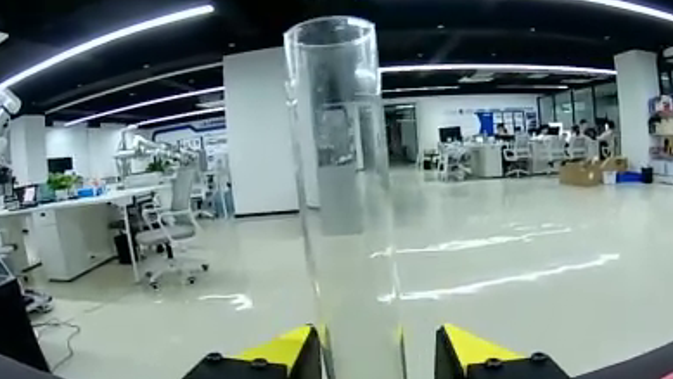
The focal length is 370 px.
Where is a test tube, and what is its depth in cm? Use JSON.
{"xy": [338, 132], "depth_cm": 9.2}
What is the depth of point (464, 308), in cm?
201.3
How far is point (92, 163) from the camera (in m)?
4.799
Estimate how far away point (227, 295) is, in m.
2.319
